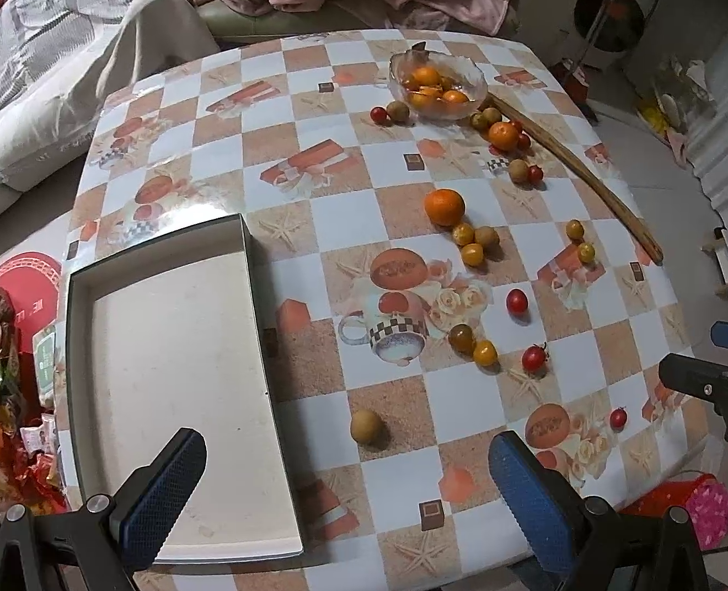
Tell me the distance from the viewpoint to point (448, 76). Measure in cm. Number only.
40.1
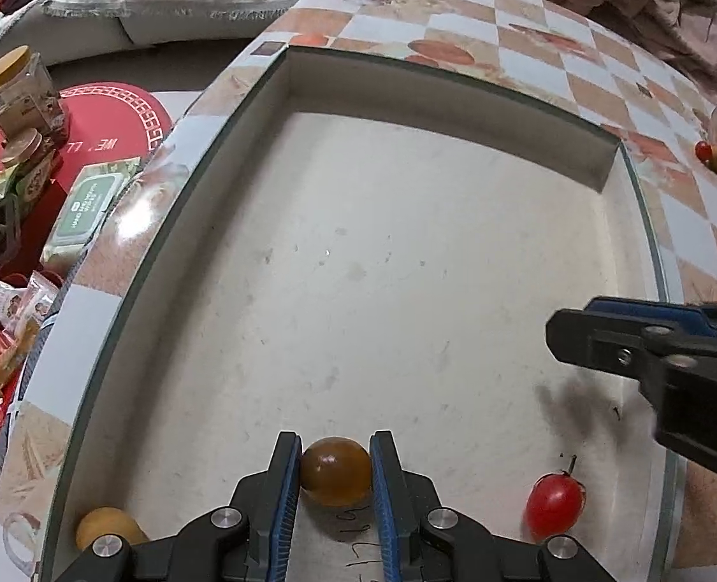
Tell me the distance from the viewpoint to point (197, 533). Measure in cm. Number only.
6.2
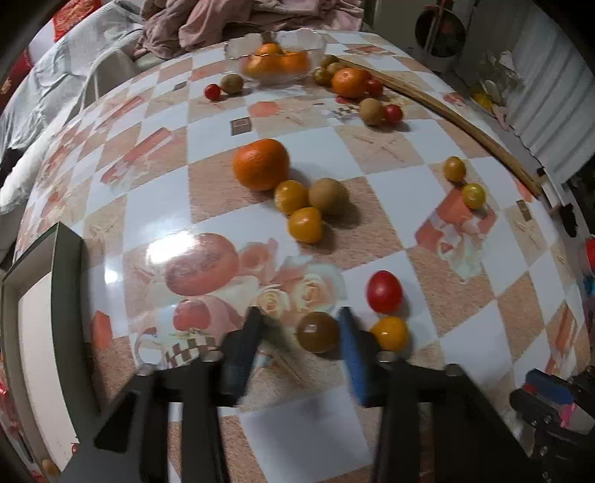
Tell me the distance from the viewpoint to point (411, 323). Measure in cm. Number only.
12.4
